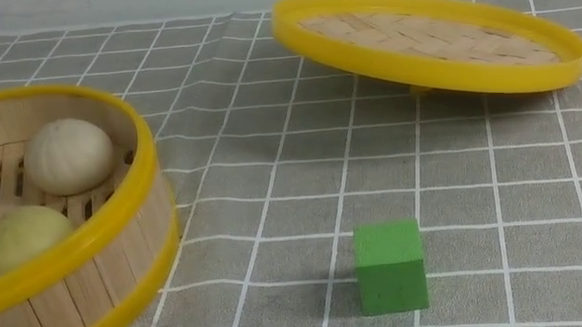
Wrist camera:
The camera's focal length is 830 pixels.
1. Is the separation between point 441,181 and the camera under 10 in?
no
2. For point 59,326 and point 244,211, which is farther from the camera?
point 244,211
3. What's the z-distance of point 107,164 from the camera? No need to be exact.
roughly 21 in
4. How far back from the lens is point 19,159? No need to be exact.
roughly 23 in
